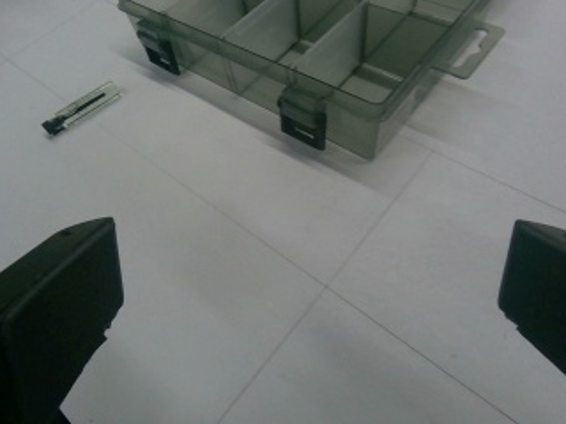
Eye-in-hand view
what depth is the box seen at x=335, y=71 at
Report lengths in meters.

0.217

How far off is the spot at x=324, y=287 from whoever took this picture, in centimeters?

17.2

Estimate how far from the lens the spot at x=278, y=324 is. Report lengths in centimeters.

16.6

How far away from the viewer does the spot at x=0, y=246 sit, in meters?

0.202

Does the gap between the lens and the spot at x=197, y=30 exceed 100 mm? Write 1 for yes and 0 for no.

1

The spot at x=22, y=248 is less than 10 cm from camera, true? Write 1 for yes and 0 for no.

0

